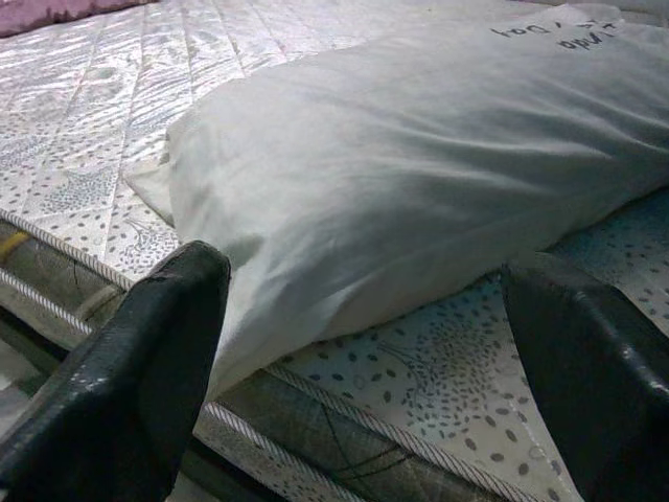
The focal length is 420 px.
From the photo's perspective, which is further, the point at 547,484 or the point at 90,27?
the point at 90,27

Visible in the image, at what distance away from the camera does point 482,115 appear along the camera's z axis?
0.33 metres

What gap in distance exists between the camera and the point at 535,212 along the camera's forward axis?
0.34 meters

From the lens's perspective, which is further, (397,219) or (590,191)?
(590,191)

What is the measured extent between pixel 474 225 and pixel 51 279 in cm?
41.4

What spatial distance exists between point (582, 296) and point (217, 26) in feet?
3.73

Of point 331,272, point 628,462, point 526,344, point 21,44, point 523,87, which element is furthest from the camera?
point 21,44

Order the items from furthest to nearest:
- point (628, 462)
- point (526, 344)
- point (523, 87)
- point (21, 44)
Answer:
1. point (21, 44)
2. point (523, 87)
3. point (526, 344)
4. point (628, 462)

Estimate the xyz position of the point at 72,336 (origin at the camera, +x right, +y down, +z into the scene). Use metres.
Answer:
(-0.289, 0.100, 0.471)

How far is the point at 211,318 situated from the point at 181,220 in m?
0.35

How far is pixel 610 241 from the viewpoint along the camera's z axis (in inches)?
16.83

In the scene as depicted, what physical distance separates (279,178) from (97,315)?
25.2cm

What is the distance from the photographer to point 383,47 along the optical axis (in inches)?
15.84

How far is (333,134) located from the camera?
1.008 ft

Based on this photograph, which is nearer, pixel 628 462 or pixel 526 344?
pixel 628 462

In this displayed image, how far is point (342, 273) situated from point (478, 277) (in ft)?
0.51

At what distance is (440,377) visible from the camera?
314mm

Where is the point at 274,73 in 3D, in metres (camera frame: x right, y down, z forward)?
(-0.056, -0.162, 0.402)

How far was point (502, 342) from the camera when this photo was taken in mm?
335

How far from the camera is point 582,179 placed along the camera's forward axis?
0.35m

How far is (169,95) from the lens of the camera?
71.1cm

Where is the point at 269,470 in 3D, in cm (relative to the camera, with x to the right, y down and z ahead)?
(-6.0, 20.7, 39.3)

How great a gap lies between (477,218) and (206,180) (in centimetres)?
21.6
